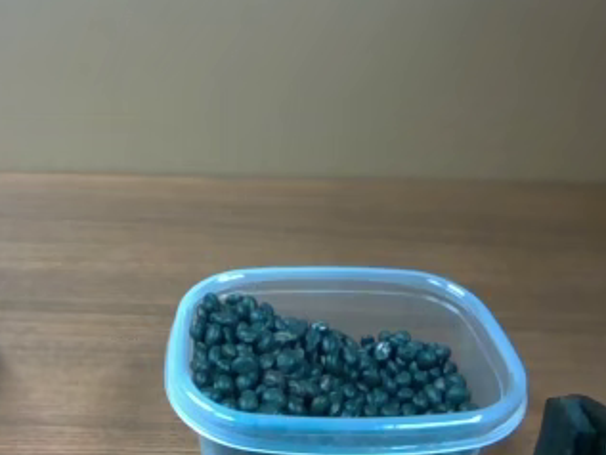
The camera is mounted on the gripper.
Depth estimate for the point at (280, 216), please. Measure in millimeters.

559mm

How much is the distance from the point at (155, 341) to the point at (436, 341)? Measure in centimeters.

17.4cm

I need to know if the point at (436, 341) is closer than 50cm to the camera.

yes

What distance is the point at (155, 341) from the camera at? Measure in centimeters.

39.7cm

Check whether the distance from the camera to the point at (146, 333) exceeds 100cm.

no

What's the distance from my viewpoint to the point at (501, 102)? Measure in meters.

0.627m

